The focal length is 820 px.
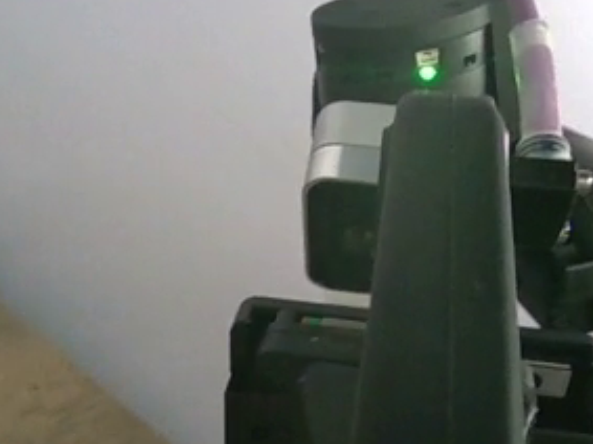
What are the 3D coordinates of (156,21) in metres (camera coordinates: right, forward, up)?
(-0.117, 0.711, 0.167)

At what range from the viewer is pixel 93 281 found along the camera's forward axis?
0.747m

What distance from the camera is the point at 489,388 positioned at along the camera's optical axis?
65mm

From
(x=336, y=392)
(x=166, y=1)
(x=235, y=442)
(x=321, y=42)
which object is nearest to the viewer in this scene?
(x=336, y=392)

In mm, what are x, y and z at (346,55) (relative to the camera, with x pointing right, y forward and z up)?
(15, 252, 50)

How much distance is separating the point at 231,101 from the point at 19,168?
0.647 feet

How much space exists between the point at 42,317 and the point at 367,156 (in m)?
0.635

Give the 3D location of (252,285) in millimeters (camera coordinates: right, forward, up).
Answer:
(-39, 738, -58)

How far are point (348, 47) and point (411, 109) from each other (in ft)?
0.536

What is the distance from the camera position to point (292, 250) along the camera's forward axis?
73.1 cm

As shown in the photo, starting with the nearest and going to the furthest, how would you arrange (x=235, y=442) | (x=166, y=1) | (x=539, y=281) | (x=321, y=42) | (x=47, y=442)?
(x=235, y=442), (x=321, y=42), (x=539, y=281), (x=47, y=442), (x=166, y=1)

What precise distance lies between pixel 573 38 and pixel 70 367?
0.494m

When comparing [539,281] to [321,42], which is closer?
[321,42]

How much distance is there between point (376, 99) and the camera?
250 millimetres

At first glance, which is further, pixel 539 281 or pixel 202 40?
pixel 202 40

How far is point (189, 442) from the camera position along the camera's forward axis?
30.00 inches

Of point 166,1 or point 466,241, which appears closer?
point 466,241

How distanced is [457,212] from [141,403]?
719mm

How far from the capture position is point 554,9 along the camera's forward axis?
0.656 metres

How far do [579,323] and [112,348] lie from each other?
21.67 inches

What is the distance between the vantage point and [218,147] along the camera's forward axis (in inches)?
28.44

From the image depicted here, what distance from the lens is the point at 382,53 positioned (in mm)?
246

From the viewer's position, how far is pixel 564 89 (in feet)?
2.197
